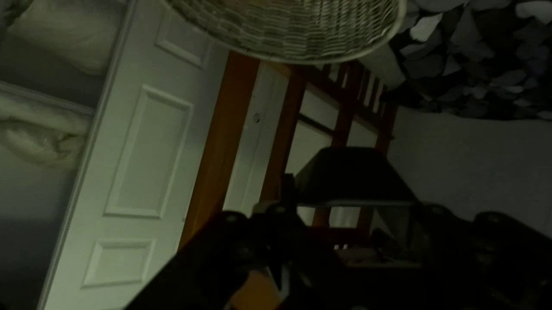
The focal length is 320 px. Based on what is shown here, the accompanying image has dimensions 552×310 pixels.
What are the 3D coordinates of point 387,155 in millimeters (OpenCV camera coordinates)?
(544, -4, 1582)

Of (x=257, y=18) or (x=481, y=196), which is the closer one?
(x=257, y=18)

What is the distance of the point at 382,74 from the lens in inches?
49.82

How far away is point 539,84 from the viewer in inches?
34.40

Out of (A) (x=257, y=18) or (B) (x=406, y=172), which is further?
(B) (x=406, y=172)

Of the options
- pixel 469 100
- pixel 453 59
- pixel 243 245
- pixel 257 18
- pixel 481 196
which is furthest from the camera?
pixel 481 196

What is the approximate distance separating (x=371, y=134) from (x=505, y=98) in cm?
56.4

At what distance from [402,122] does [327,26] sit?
1223mm

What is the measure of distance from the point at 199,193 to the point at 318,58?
0.47m

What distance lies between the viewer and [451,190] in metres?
1.39

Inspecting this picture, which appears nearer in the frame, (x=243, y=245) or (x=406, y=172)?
(x=243, y=245)

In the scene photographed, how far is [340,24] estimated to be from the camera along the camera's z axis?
45.2cm

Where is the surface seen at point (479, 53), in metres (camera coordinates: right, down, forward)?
(0.468, -0.240, 0.738)

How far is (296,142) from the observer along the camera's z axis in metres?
1.18

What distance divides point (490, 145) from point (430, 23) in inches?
36.12

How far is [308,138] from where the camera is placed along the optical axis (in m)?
1.23

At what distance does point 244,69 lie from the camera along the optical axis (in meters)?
0.81

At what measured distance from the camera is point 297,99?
107.1 centimetres

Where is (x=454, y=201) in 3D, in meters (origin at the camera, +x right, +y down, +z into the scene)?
(0.767, 0.197, 1.376)

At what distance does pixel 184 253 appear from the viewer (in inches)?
3.84

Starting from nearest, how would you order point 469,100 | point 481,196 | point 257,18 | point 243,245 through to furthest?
point 243,245 → point 257,18 → point 469,100 → point 481,196

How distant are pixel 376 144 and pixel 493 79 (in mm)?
715

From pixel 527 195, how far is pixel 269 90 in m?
1.08
